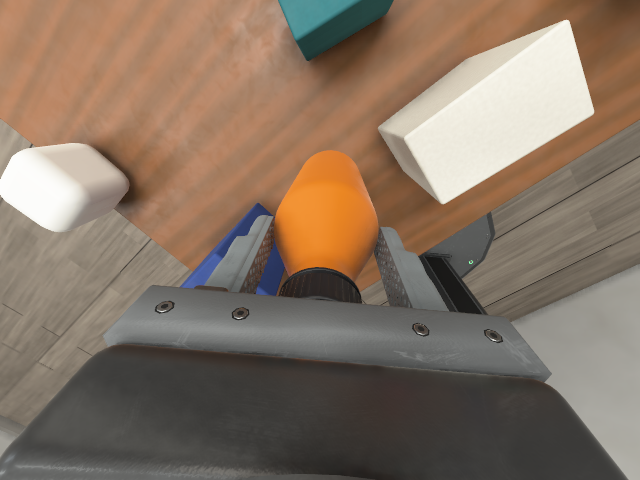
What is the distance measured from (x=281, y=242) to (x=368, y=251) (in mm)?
48

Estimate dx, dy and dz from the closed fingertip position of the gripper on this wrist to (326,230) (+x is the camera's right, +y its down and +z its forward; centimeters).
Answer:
(-0.1, -0.1, -4.4)

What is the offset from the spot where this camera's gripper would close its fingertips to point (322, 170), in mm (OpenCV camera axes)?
(-2, -44, 9)

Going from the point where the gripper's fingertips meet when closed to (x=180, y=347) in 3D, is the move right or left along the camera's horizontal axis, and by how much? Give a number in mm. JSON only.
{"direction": "left", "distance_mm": 37}

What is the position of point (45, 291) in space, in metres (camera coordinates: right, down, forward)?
(-1.899, 0.356, 1.742)

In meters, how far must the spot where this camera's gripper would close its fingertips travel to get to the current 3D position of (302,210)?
0.035

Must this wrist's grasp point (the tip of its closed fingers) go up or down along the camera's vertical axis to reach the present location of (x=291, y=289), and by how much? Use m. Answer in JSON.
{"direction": "down", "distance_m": 0.021}

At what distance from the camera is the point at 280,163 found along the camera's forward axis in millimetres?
498

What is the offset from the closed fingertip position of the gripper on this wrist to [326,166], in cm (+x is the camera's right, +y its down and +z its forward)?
(0.1, -5.1, 2.1)

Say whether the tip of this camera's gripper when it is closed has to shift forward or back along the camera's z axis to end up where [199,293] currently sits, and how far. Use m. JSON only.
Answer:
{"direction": "back", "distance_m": 0.089}

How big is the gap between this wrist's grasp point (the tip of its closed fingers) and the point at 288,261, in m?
0.048

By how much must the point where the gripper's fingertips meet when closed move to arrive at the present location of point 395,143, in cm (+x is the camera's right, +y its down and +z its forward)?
(10.4, -13.4, 19.6)

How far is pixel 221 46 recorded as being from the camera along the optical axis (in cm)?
41.6

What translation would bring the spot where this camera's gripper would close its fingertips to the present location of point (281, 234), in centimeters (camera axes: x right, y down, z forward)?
(-2.5, 0.0, -2.5)

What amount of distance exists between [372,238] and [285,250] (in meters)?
0.050

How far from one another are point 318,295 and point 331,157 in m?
0.168

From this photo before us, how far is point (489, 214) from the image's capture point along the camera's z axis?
1061mm

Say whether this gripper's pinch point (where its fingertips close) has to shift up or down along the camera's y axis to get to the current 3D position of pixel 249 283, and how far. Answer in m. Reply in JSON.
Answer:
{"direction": "down", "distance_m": 0.022}

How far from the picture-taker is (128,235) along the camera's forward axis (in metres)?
1.501

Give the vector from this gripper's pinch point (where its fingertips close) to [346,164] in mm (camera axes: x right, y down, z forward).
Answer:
(18, -60, 46)
